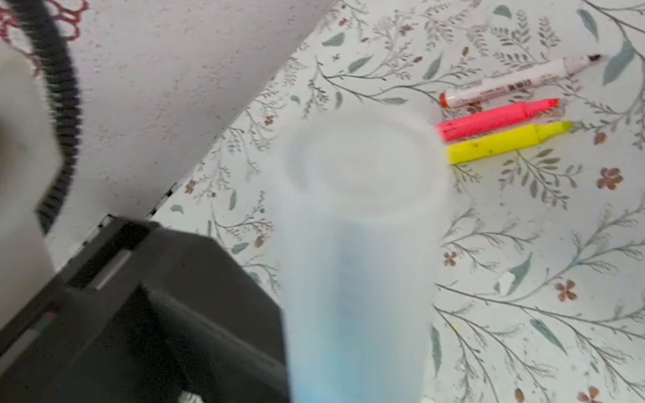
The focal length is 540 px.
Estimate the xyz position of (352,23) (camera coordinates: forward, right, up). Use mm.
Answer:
(597, 36, 193)

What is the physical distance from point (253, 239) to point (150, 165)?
24.9 cm

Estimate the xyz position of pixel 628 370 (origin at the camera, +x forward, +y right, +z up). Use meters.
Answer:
(0.309, 0.178, -0.091)

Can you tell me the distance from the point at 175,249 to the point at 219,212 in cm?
45.9

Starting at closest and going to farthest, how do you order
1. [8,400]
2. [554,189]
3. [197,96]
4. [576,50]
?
[8,400] < [554,189] < [576,50] < [197,96]

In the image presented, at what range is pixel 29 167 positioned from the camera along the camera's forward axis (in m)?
0.09

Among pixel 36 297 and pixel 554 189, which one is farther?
pixel 554 189

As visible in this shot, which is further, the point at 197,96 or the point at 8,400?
the point at 197,96

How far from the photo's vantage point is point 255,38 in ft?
2.28

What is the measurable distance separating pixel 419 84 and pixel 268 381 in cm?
41.3

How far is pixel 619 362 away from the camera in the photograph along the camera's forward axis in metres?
0.31

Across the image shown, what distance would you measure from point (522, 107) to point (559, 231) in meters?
0.10

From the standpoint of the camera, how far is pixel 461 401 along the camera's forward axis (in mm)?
360

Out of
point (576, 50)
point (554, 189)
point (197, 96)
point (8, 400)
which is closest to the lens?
point (8, 400)

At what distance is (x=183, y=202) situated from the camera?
0.64 metres

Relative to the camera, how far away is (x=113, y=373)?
0.13 m

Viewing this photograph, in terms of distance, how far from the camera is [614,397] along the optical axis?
12.14 inches

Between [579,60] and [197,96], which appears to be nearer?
[579,60]

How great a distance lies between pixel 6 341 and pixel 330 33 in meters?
0.54

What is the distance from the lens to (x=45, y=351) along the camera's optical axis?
12.2 centimetres

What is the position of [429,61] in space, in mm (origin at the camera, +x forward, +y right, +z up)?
(502, 104, 128)

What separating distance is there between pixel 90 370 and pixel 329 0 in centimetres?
66.4

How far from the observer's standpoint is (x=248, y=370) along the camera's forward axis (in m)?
0.13
